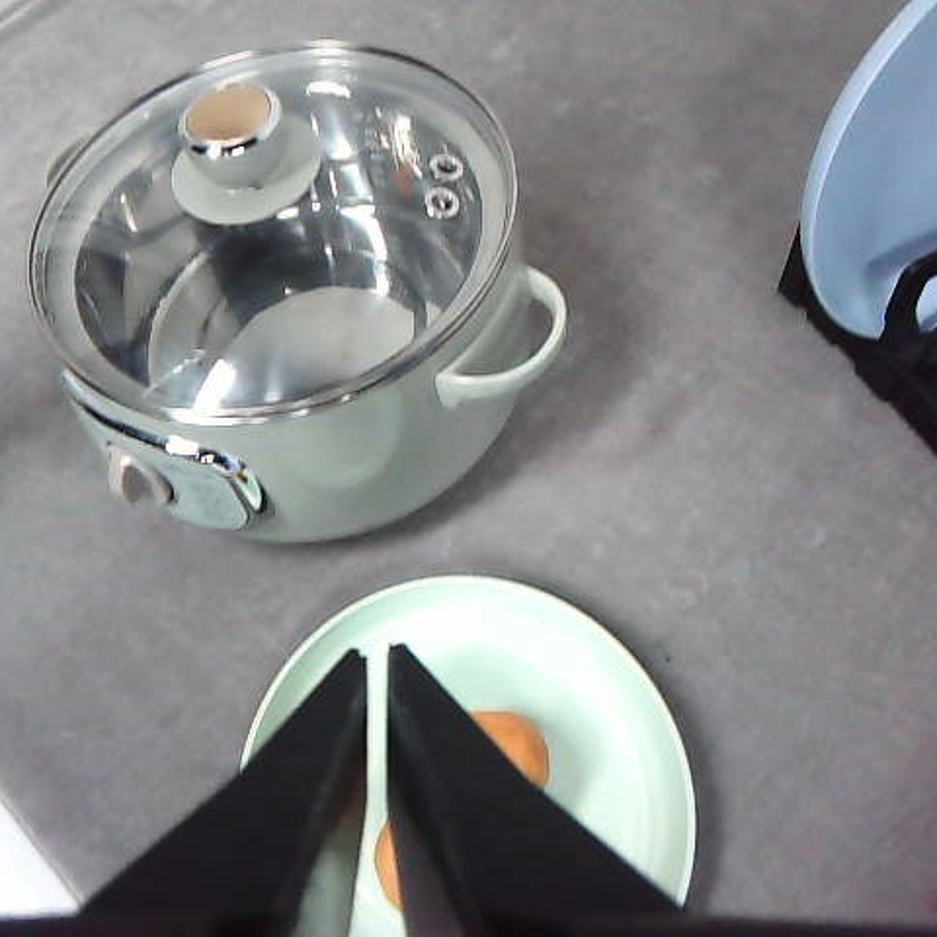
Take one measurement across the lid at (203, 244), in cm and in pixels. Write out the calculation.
True span ≈ 24.1 cm
Opposite edges: (31, 279), (514, 182)
Span in the image = √((514 - 31)² + (279 - 182)²) = 493 px
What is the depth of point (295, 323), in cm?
53.8
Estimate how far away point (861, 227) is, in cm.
44.6
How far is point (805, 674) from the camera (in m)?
0.416
